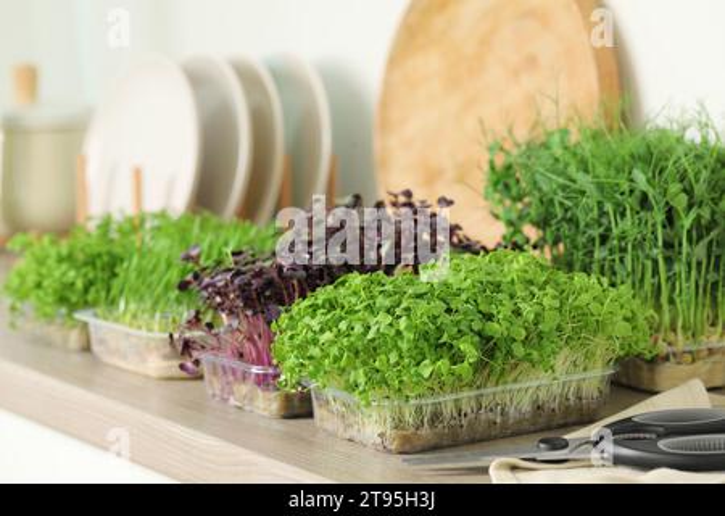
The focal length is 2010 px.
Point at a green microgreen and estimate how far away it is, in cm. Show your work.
Position in the image: (456, 329)
Edge pixels: (273, 345), (646, 313)
Apparent size = sqrt((646 - 273)^2 + (345 - 313)^2) = 374 px
Physical size: about 20.9 cm
Depth = focal length * physical size / apparent size = 2010 * 20.9 / 374 = 112.3 cm
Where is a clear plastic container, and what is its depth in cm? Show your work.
Position in the image: (461, 415)
Edge pixels: (319, 424), (606, 395)
Apparent size = sqrt((606 - 319)^2 + (424 - 395)^2) = 288 px
Physical size: about 16.4 cm
Depth = focal length * physical size / apparent size = 2010 * 16.4 / 288 = 114.5 cm
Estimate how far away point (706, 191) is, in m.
1.233
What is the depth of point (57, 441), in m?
1.327
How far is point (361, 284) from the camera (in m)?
1.146
